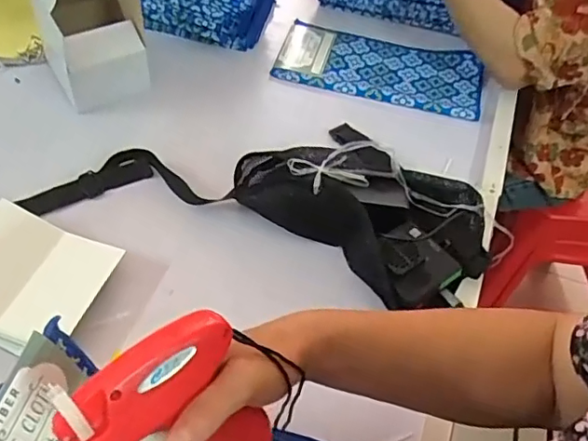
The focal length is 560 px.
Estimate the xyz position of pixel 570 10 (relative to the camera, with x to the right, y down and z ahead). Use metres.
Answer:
(0.320, -0.244, 0.658)

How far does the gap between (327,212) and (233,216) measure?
10.8 cm

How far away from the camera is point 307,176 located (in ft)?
1.94

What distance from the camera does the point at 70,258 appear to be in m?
0.56

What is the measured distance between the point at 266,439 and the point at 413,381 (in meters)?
0.11

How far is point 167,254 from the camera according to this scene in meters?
0.59

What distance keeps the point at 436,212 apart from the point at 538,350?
232 millimetres

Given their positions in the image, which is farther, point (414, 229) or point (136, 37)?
point (136, 37)

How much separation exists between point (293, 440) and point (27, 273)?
320 millimetres

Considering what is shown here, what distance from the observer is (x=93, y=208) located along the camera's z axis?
61.9 centimetres

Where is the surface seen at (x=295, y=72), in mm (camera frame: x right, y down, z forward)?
(2, -213, 793)

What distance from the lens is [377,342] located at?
371 mm

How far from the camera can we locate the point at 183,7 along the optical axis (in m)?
0.78

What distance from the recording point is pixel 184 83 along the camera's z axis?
0.77 m

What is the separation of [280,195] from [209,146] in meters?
0.19

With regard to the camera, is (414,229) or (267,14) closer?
(414,229)

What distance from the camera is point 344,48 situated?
82.9 centimetres

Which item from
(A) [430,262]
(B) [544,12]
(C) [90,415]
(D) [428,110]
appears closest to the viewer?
(C) [90,415]

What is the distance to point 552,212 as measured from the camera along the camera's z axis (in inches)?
38.72

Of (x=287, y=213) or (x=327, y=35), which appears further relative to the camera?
(x=327, y=35)

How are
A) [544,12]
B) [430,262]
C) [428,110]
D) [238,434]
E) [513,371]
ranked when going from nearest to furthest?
[238,434], [513,371], [430,262], [544,12], [428,110]

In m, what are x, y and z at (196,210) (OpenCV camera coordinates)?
(-0.111, -0.011, 0.623)

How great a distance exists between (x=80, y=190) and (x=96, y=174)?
0.084ft
